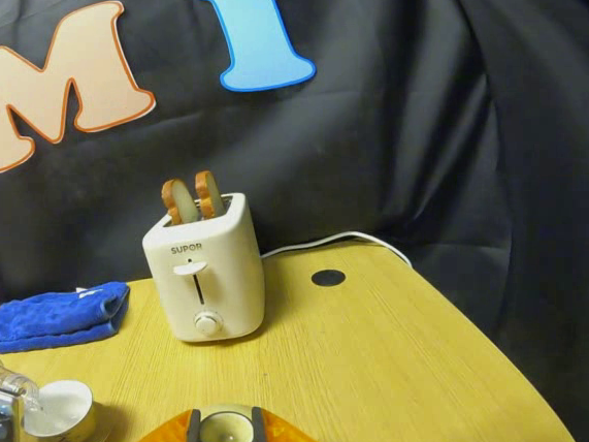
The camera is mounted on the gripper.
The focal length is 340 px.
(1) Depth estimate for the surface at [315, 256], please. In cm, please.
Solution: Around 62.5cm.
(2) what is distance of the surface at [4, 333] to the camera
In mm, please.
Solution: Looks like 398mm.
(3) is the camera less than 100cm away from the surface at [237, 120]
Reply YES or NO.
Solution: YES
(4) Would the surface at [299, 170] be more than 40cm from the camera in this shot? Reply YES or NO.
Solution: YES
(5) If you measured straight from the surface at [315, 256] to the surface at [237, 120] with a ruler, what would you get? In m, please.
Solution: Approximately 0.319m.
